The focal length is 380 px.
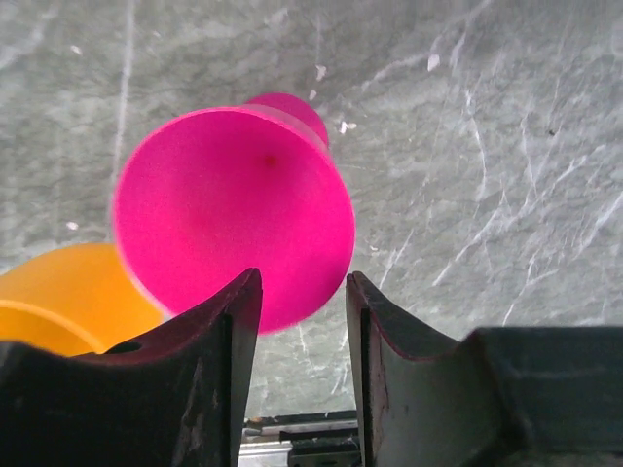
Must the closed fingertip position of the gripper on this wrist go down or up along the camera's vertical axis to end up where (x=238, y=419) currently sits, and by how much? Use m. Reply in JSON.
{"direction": "down", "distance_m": 0.035}

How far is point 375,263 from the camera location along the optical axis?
0.32 metres

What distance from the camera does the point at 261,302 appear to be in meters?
0.15

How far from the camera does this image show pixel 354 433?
40.6 centimetres

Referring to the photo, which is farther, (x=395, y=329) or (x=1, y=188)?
(x=1, y=188)

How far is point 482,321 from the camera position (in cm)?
35.0

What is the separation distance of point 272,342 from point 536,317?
0.24 meters

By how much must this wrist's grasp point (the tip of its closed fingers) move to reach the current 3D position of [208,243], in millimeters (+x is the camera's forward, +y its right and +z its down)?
(13, -44, -11)

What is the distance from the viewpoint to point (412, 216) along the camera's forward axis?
0.31 metres

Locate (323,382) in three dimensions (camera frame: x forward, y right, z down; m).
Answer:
(0.373, 0.005, 0.149)

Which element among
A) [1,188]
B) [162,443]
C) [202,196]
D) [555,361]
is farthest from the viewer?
[1,188]

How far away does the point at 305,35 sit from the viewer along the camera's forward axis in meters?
0.26

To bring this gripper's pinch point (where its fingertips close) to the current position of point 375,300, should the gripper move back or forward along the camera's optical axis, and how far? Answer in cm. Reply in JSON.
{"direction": "back", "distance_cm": 4.3}

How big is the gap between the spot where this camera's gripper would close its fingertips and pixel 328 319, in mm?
205

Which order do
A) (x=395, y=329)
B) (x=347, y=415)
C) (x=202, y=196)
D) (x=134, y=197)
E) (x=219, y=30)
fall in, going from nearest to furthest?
(x=395, y=329) < (x=134, y=197) < (x=202, y=196) < (x=219, y=30) < (x=347, y=415)

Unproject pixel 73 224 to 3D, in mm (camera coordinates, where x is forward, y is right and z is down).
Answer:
(303, -196, -5)

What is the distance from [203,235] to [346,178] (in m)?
0.16

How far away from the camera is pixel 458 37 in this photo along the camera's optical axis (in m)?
0.26

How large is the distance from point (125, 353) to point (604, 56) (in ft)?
1.11

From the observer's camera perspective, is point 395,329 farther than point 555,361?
Yes

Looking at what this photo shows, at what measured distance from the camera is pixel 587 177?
299 millimetres

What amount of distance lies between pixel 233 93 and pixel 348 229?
0.572 ft

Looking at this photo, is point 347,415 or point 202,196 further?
point 347,415

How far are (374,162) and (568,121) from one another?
5.77 inches

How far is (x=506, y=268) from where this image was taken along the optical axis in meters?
0.33

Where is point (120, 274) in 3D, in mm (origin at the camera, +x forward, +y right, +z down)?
(176, -92, 20)

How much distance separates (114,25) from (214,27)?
66 mm
